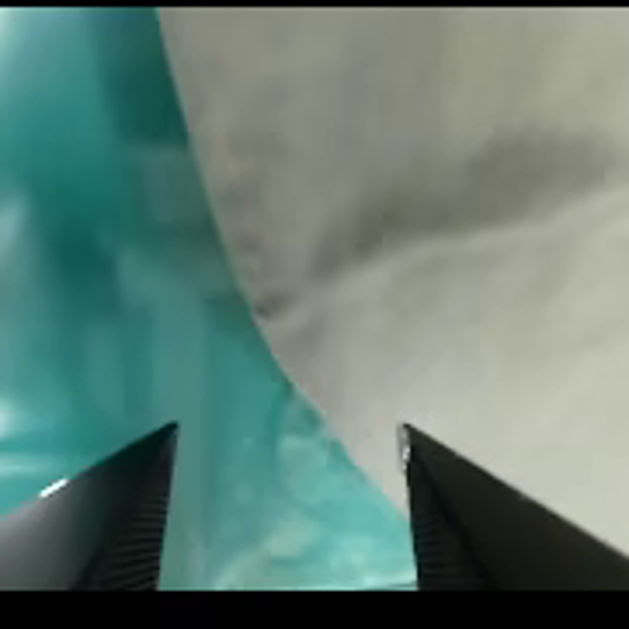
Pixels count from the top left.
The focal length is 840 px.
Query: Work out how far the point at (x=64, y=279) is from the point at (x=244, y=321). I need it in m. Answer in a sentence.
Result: In the real scene, the point at (x=64, y=279) and the point at (x=244, y=321) are separated by 0.039 m, point to point.
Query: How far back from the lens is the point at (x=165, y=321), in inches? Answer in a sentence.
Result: From where the picture was taken, the point at (x=165, y=321) is about 6.9 in away.
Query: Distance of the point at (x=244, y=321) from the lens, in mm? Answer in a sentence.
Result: The point at (x=244, y=321) has a depth from the camera of 179 mm.
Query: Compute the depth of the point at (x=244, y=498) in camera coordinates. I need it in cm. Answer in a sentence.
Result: From the viewpoint of this photo, the point at (x=244, y=498) is 21.4 cm away.
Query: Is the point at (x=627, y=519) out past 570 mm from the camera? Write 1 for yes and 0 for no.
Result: 0
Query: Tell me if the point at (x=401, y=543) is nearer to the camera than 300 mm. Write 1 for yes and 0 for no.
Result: 1
